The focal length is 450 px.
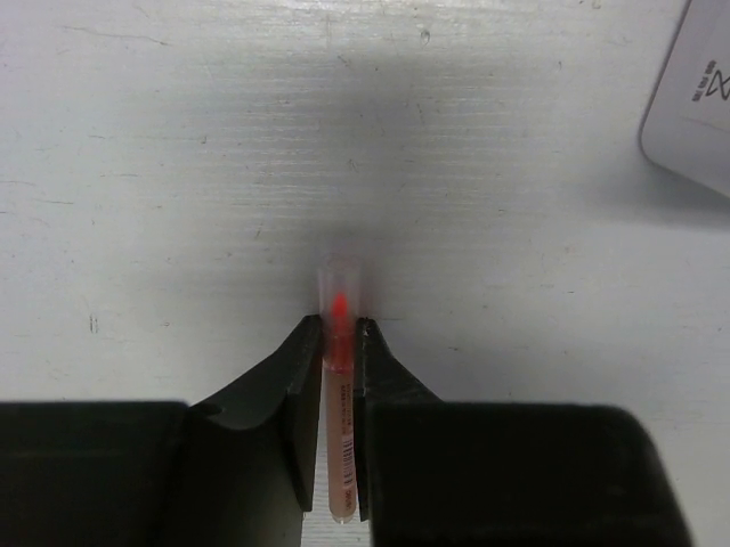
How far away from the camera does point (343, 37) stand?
0.111 m

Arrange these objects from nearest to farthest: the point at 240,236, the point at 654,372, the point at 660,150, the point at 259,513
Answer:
the point at 259,513 < the point at 660,150 < the point at 240,236 < the point at 654,372

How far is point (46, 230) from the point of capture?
13.7cm

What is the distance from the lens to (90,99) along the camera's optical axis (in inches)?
4.70

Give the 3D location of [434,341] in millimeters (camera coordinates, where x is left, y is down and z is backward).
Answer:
(-27, 22, -153)

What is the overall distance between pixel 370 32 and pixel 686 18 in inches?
3.01

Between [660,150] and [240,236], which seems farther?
[240,236]

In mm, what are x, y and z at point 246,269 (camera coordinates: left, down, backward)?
(35, -3, -142)

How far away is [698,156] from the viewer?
0.099 meters

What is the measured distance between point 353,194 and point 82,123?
0.253 ft

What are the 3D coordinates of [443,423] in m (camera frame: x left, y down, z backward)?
(-0.006, 0.011, -0.033)

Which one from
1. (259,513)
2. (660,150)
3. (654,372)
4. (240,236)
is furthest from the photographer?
(654,372)

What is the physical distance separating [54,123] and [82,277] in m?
0.048

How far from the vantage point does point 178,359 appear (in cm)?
15.9

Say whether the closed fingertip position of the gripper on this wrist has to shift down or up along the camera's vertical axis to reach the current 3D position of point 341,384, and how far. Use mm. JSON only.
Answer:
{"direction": "down", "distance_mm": 21}

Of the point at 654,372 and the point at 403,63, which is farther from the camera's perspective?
the point at 654,372

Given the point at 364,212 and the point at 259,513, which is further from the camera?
the point at 364,212

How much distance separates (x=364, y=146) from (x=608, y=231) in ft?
0.254

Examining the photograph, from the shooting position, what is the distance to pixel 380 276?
0.142 meters

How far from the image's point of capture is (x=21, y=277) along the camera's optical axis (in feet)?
0.476

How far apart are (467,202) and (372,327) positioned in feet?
0.151

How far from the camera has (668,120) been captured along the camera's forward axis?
0.358ft

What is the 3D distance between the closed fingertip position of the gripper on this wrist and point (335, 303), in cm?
1.1

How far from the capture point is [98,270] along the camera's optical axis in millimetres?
143

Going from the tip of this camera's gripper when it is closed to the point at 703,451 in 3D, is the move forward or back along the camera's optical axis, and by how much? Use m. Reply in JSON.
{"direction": "forward", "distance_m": 0.025}

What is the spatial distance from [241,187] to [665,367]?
156 millimetres

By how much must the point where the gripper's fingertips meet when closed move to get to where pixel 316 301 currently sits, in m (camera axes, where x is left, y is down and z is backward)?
(0.008, -0.009, 0.003)
